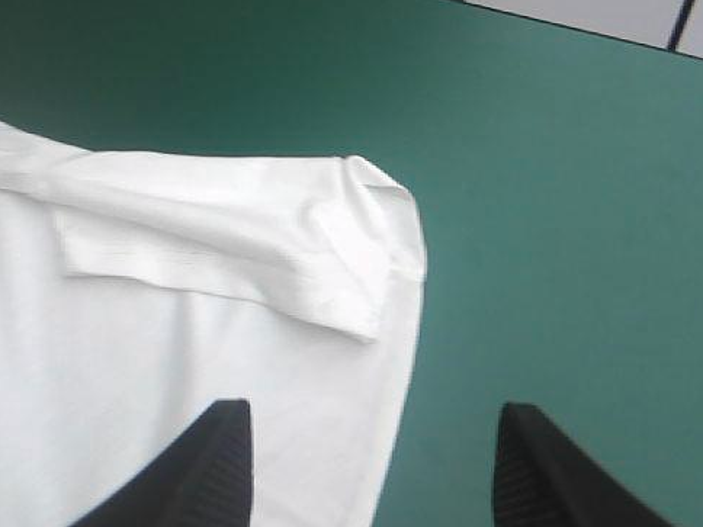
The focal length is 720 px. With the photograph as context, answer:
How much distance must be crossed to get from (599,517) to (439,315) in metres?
0.30

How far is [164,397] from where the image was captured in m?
0.36

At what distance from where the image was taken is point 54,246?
393 millimetres

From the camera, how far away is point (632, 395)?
36.7cm

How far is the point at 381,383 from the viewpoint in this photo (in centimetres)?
37.0

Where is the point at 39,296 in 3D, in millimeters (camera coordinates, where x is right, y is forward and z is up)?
(-163, 383, -18)

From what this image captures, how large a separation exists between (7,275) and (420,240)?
221 millimetres

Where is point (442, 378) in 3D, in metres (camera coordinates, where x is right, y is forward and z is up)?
(0.047, 0.371, -0.059)

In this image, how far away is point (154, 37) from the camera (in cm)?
44.6

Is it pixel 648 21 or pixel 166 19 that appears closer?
pixel 166 19

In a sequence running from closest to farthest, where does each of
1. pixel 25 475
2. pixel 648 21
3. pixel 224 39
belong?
pixel 25 475 → pixel 224 39 → pixel 648 21

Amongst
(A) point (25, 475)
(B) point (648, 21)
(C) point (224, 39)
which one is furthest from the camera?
(B) point (648, 21)

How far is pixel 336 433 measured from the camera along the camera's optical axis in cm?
35.9

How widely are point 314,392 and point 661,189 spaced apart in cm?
23.0

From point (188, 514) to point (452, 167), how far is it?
35.0cm

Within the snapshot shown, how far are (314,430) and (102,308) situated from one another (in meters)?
0.13

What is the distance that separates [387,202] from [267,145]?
0.255 feet

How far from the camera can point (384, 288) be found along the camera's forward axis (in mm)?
388

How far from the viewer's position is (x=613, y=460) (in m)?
0.35

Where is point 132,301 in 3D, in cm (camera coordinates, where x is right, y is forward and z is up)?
(-11.6, 38.5, -2.0)

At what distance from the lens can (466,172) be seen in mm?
414

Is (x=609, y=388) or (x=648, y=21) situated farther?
(x=648, y=21)

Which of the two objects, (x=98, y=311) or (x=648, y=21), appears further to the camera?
(x=648, y=21)
